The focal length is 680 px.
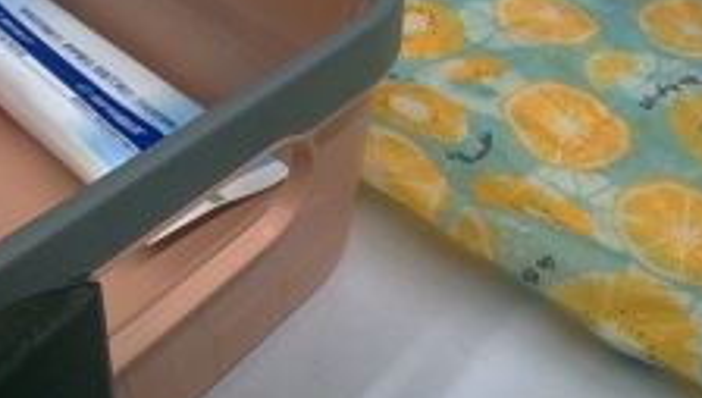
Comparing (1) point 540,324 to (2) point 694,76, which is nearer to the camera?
(1) point 540,324

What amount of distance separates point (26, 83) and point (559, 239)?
173mm

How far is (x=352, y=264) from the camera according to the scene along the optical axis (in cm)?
20.9

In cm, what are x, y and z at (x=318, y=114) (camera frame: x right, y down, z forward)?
(-0.6, -1.6, 13.5)

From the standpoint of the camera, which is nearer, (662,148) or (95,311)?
(95,311)

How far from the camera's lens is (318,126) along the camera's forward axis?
13.7cm

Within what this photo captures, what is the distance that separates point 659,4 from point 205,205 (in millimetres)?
252

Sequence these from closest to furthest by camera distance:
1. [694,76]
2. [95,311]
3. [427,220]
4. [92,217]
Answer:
[95,311] < [92,217] < [427,220] < [694,76]

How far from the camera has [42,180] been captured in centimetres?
22.4

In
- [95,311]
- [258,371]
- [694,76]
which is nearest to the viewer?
[95,311]

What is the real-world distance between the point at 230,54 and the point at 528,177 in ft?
0.35

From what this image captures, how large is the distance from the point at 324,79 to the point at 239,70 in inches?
3.77

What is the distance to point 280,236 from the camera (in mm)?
149

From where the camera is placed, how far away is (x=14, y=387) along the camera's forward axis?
0.07 metres

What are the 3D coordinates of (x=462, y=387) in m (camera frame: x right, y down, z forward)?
(0.031, 0.052, 0.182)

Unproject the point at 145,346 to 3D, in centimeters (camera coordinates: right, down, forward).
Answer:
(-3.9, 2.8, 12.9)

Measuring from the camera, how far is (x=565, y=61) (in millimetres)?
294

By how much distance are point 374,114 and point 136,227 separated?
14.8 cm

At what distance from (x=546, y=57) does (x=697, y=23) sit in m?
0.09

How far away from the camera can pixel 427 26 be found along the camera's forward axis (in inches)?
12.05

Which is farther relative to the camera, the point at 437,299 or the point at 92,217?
the point at 437,299

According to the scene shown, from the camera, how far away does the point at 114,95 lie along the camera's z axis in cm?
22.2

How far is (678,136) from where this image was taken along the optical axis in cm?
26.2
